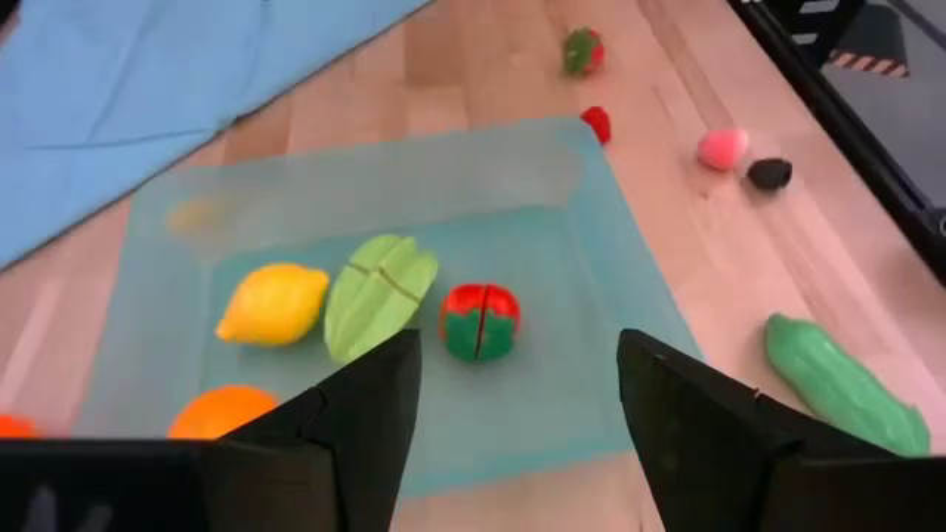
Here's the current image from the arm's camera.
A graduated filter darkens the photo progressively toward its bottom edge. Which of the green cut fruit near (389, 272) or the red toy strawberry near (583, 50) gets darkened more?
the green cut fruit
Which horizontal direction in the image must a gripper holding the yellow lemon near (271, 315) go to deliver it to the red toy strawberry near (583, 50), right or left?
right
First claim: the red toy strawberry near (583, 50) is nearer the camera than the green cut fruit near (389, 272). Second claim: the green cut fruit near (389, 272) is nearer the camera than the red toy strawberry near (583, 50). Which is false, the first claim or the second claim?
the first claim
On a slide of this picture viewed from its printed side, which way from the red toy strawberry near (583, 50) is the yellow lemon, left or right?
left
